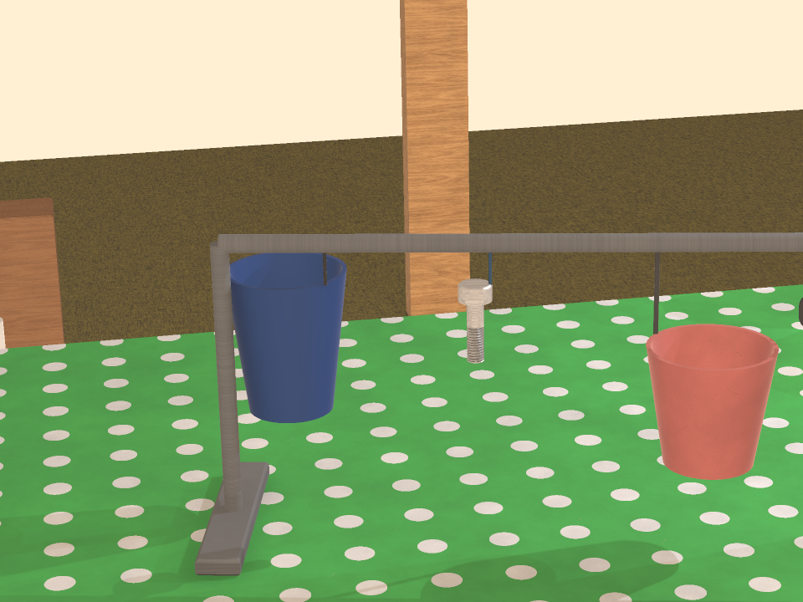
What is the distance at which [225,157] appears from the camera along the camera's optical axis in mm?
5803

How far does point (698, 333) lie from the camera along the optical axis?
1306 mm

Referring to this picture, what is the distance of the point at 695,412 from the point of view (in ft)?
4.087

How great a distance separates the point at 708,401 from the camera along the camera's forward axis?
1.239 metres

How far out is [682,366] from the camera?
4.053 ft

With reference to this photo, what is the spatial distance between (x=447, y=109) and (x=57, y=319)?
3.530 feet

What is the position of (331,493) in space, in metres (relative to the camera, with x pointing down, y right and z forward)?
(0.139, -0.050, 1.401)

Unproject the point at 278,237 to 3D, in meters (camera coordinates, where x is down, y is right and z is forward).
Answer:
(-0.042, -0.082, 1.283)

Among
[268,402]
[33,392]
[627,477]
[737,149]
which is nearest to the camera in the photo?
[268,402]

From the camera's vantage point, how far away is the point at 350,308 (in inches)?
177.89

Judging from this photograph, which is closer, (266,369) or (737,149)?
(266,369)

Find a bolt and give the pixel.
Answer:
[475, 303]

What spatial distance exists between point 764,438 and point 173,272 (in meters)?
3.420

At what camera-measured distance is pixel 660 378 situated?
125.5 cm

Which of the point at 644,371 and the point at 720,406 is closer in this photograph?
the point at 720,406

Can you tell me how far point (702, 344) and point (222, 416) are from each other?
330 millimetres

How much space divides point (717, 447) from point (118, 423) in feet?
1.673

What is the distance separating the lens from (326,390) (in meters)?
1.334
